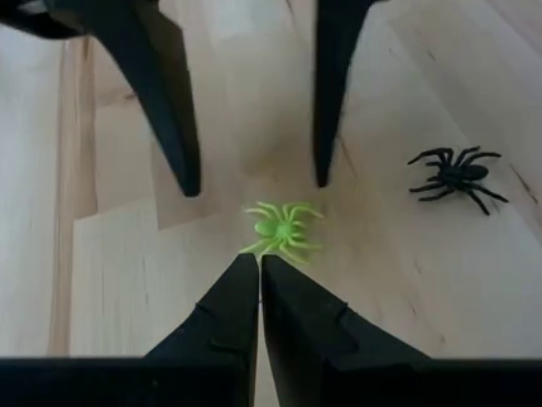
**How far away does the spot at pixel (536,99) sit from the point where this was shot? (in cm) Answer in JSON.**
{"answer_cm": 17.5}

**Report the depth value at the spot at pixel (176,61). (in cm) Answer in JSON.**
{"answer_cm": 15.4}

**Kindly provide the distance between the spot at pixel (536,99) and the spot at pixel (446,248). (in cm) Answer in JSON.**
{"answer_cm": 7.6}

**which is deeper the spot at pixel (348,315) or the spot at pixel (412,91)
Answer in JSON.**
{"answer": "spot at pixel (412,91)"}

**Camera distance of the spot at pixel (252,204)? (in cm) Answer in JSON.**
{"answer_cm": 17.6}

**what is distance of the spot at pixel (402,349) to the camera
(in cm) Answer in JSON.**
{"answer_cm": 6.3}

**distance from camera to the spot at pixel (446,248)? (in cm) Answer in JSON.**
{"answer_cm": 15.2}

